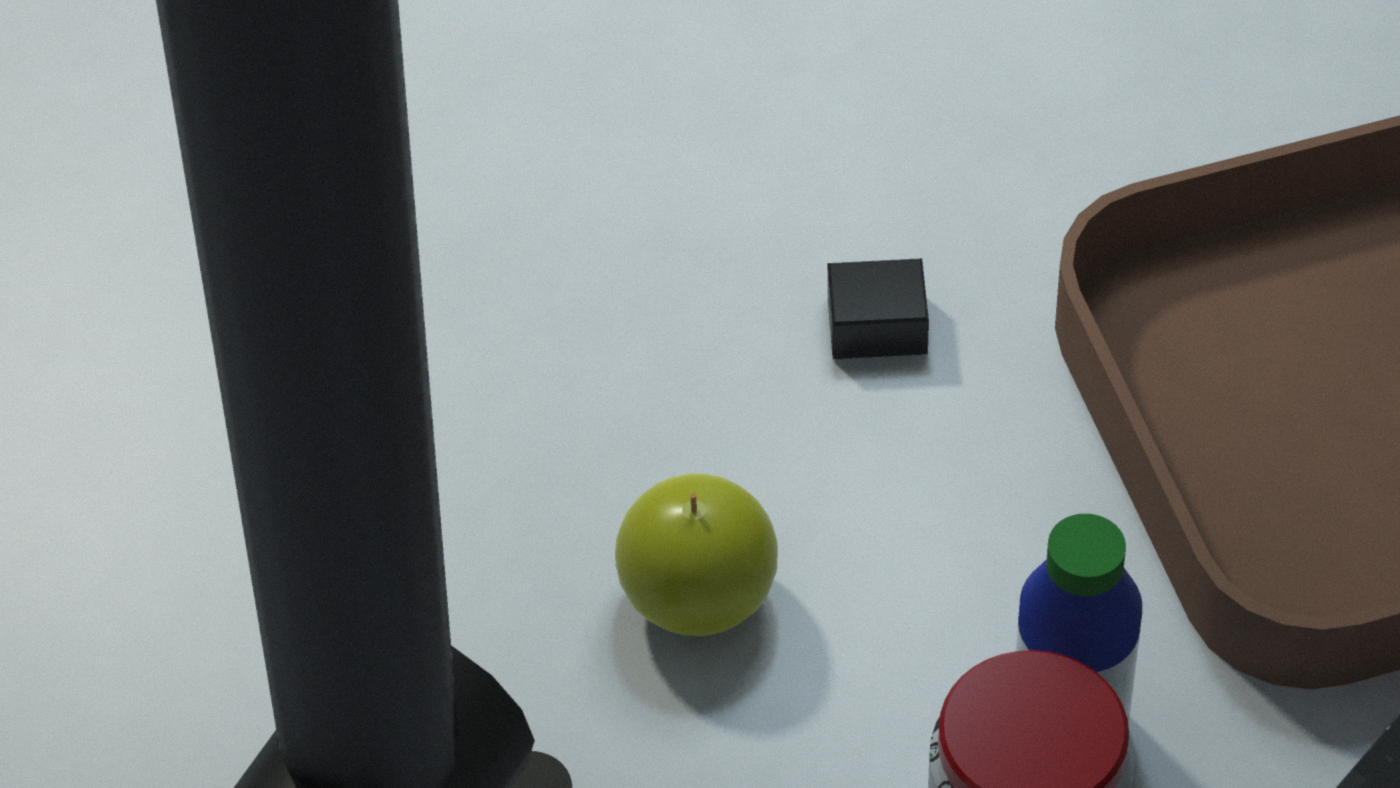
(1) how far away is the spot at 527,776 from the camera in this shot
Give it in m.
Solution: About 1.37m.
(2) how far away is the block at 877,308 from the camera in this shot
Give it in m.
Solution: About 1.51m.
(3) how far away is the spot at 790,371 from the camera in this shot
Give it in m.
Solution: About 1.53m.
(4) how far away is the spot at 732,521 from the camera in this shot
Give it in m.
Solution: About 1.40m.
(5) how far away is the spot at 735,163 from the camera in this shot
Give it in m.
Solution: About 1.61m.
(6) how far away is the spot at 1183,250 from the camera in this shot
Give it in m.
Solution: About 1.56m.
